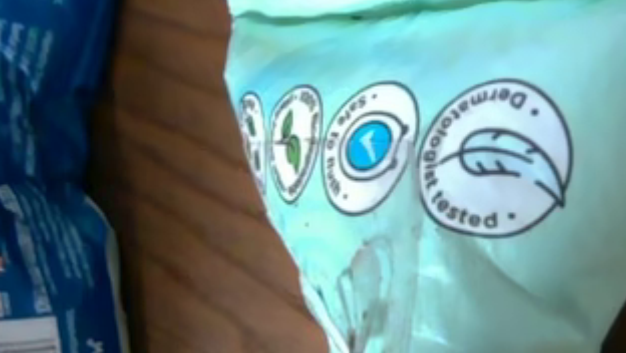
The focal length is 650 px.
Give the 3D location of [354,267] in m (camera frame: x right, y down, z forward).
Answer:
(0.005, 0.011, 0.080)

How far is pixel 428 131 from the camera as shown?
7.5 centimetres

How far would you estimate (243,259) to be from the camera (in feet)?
0.496

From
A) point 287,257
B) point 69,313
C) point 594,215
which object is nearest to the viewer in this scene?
point 594,215

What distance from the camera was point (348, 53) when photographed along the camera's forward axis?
93mm

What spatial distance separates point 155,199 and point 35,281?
0.032m

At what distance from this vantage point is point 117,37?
0.548 feet

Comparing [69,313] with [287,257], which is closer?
[287,257]

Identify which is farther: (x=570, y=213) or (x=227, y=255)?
(x=227, y=255)

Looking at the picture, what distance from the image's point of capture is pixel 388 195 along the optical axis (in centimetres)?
7.7

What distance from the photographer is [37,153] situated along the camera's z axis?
16.8 cm

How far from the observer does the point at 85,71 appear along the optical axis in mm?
166

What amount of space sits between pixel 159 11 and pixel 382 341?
107 millimetres

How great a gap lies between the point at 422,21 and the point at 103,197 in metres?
0.120

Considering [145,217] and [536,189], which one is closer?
[536,189]

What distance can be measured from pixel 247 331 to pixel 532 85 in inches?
4.10

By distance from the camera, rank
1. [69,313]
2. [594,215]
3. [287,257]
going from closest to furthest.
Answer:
[594,215] < [287,257] < [69,313]

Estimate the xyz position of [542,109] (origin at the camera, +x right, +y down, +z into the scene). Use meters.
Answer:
(0.025, -0.007, 0.068)

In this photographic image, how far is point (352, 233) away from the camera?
8.1 centimetres

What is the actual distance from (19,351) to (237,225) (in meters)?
0.061

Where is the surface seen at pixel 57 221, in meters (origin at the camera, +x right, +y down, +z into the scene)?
(-0.060, 0.011, 0.169)

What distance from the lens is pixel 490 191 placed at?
69 millimetres

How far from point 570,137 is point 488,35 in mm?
18
